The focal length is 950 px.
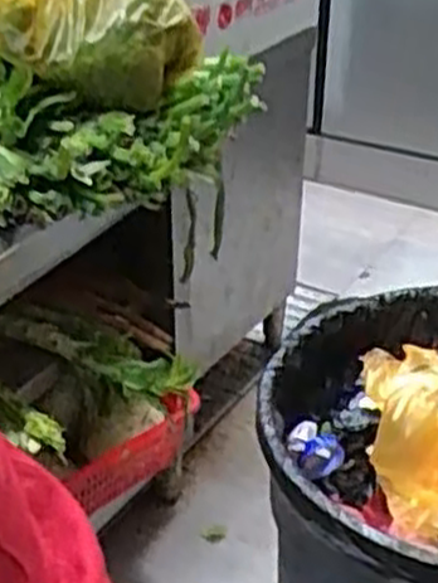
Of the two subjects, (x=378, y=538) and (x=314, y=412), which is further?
(x=314, y=412)

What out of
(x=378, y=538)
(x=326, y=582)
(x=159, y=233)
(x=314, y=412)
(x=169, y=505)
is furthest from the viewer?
(x=169, y=505)

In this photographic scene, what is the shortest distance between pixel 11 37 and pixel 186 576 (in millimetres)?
1121

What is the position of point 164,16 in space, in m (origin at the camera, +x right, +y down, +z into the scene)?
(-0.073, -0.361, 1.274)

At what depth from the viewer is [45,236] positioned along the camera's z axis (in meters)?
1.300

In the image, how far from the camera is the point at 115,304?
1616 millimetres

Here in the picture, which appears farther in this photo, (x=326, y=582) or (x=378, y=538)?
(x=326, y=582)

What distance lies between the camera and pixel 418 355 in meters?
1.165

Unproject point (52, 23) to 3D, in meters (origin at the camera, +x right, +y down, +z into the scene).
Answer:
(-0.223, -0.358, 1.277)

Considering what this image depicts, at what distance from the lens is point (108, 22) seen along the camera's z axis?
1278 mm

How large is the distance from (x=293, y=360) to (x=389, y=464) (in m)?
0.242

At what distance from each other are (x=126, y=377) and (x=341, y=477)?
1.703 ft

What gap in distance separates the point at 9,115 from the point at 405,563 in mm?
772

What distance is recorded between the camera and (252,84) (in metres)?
1.467

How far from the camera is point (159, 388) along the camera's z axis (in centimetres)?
151.8

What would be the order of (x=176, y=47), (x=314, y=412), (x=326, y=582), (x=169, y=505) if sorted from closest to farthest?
(x=326, y=582) → (x=314, y=412) → (x=176, y=47) → (x=169, y=505)

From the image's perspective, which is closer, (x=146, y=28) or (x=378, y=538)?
(x=378, y=538)

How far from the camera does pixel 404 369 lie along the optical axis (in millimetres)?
1135

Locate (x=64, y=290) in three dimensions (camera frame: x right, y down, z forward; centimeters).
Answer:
(-26.5, -0.2, 162.5)

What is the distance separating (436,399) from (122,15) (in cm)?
66.4

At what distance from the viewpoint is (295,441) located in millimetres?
1116

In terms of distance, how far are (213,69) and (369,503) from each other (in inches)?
26.28

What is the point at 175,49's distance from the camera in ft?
4.347
